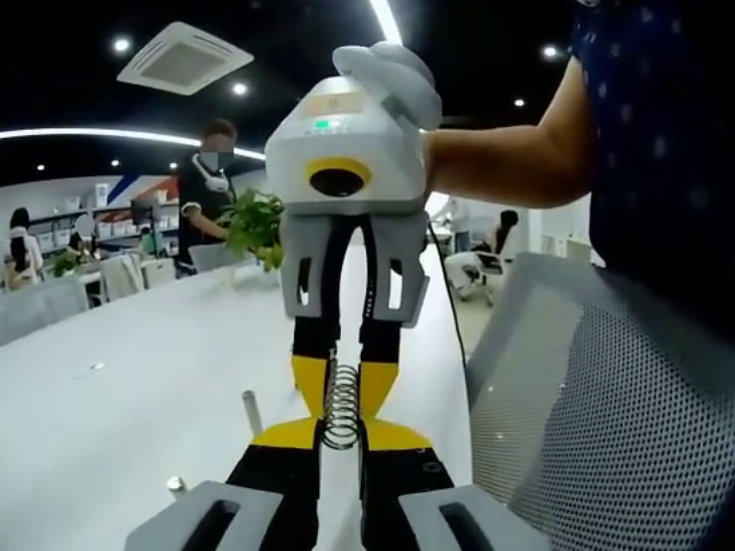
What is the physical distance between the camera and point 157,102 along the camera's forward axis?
228.3 cm

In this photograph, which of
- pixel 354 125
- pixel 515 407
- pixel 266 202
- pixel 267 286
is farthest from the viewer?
pixel 267 286

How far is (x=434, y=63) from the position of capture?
251.2 cm

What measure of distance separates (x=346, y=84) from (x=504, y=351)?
30.8 centimetres

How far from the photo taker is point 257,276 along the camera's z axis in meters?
1.108

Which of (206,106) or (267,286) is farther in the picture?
(206,106)

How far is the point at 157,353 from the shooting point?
1.278ft

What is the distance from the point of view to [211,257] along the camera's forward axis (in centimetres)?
132.0

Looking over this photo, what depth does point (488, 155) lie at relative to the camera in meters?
0.237

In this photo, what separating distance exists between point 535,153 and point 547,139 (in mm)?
32

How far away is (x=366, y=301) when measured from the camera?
155 mm

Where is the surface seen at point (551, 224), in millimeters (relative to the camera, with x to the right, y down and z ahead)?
(2655, -758, 3401)

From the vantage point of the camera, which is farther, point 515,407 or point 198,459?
point 515,407

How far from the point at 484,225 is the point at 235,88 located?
389.7 centimetres

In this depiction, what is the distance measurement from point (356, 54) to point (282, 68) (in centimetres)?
350.1

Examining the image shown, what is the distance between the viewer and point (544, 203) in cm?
26.6

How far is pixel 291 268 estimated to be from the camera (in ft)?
0.508

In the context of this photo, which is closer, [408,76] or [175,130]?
[408,76]

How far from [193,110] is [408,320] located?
4.258 meters

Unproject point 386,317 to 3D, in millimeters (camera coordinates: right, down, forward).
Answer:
(10, 22, 147)

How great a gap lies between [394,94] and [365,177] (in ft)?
0.129

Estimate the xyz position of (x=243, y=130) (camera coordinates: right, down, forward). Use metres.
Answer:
(-1.968, -2.402, 3.862)

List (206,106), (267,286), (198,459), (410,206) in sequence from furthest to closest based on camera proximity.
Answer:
(206,106) → (267,286) → (198,459) → (410,206)
